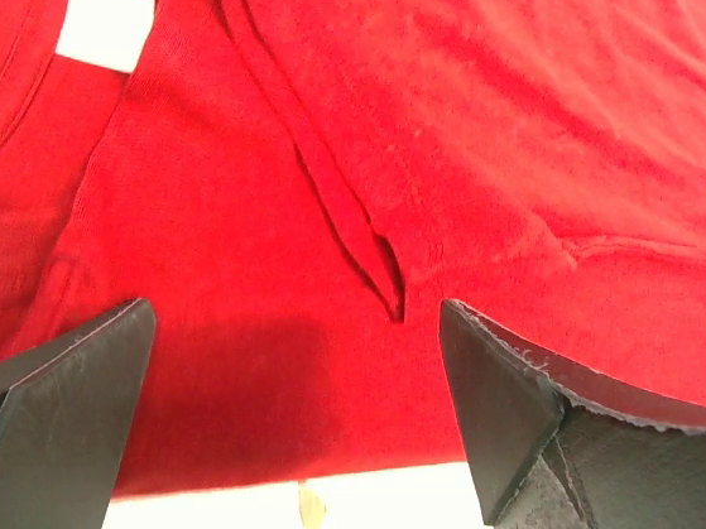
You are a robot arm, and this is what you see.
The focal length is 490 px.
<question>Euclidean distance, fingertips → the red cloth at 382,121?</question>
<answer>About 93 millimeters straight-line.</answer>
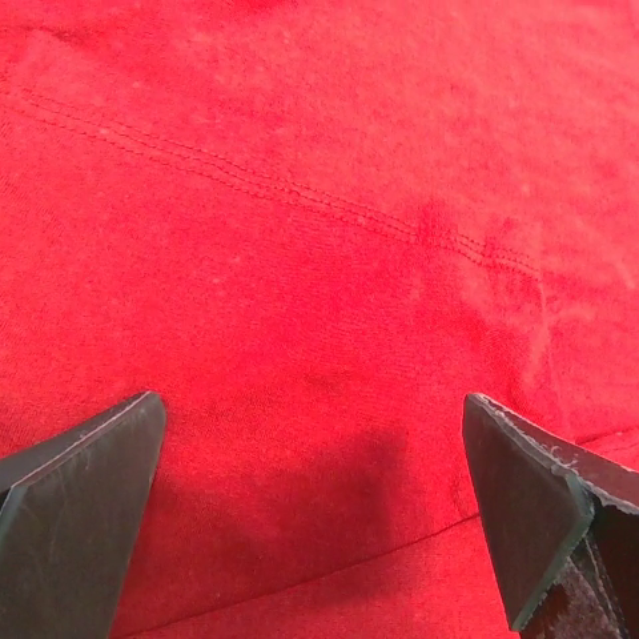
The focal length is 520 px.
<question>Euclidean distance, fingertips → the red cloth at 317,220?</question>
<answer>About 64 millimeters straight-line.</answer>
